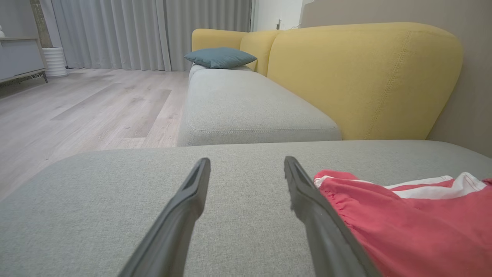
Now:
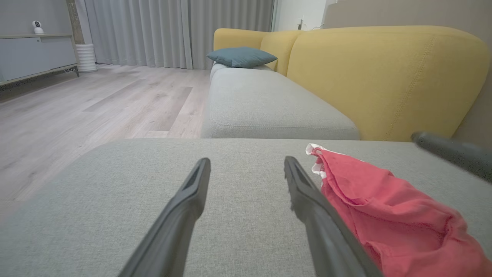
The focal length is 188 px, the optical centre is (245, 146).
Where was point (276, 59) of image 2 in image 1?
[255, 59]
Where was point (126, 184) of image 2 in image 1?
[79, 209]
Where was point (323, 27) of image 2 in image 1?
[300, 26]
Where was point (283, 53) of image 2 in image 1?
[262, 53]
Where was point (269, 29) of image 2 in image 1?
[248, 29]
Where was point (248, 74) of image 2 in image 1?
[227, 75]
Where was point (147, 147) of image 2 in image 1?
[109, 162]
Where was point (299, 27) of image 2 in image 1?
[277, 26]
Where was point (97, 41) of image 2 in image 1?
[67, 44]
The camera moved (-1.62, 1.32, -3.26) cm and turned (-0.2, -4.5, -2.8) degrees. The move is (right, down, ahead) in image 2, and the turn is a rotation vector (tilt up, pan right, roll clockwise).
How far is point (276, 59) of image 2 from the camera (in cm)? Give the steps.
Match in image 1: (255, 59)
Lens distortion: small
With the camera's turn undone = (255, 59) rotated by (0.2, 4.5, 2.8) degrees = (274, 58)
Parallax in x = 274 - 276 = -2 px, too small to triangulate
Depth ≈ 170.8 cm
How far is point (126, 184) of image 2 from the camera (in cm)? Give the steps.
Match in image 1: (79, 209)
Lens distortion: too large to triangulate
Depth ≈ 27.7 cm
